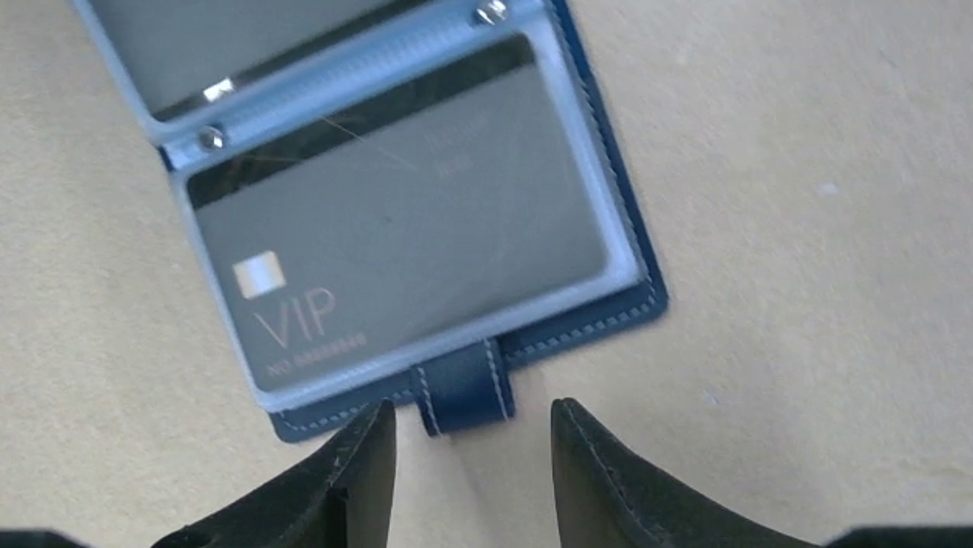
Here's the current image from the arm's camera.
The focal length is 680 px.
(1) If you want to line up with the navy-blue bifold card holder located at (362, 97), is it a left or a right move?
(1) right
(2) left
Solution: (2)
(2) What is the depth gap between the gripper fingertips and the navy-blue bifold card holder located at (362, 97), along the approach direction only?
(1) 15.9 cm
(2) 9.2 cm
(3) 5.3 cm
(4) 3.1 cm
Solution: (3)
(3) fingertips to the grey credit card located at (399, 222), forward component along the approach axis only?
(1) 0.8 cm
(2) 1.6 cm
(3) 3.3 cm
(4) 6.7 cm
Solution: (3)
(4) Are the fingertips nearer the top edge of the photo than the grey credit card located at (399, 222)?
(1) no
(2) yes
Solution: (1)
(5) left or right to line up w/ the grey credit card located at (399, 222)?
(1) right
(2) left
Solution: (2)
